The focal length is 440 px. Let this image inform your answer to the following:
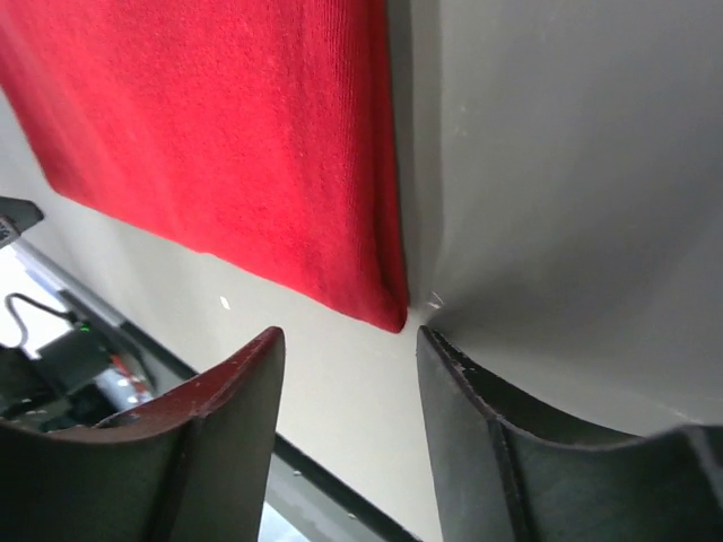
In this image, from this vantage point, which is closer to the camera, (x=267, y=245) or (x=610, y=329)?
(x=610, y=329)

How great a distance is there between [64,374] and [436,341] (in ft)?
1.639

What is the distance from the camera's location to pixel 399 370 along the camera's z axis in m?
0.170

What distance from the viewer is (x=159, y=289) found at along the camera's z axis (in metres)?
0.311

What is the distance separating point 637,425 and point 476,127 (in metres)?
0.086

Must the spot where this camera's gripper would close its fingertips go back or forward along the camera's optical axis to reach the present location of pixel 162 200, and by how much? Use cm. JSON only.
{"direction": "forward", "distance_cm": 4.1}

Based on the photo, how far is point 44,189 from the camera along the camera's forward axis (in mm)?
368

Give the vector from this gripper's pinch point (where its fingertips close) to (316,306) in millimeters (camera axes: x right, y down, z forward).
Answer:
(-15, -7, 36)

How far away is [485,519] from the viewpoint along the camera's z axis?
0.074m

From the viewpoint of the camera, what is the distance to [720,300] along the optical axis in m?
0.085

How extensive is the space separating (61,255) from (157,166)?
38.1cm

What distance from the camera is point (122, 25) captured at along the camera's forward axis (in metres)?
0.139

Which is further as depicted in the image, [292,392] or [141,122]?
[292,392]

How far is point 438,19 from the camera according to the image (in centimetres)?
9.1

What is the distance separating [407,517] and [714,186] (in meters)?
0.230

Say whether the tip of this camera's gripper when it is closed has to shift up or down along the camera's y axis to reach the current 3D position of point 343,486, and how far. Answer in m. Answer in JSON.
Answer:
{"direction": "down", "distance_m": 0.119}

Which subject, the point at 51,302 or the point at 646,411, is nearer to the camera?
the point at 646,411

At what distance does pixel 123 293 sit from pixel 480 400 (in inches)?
14.81

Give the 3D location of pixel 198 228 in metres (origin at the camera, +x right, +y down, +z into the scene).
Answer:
(-0.068, -0.019, 0.184)

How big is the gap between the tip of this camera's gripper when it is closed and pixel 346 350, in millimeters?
41

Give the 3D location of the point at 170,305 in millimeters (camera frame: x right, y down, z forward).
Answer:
(-137, 22, 315)

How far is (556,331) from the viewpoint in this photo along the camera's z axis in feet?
0.374

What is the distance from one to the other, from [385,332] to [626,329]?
0.267ft

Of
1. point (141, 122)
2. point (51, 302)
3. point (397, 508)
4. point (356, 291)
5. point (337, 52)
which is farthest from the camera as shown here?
point (51, 302)

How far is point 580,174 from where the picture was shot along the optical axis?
90mm

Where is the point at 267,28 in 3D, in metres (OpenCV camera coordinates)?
(-0.022, -0.058, 0.103)

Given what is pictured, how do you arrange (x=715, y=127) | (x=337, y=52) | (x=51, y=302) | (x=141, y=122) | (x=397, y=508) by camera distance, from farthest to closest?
(x=51, y=302)
(x=397, y=508)
(x=141, y=122)
(x=337, y=52)
(x=715, y=127)
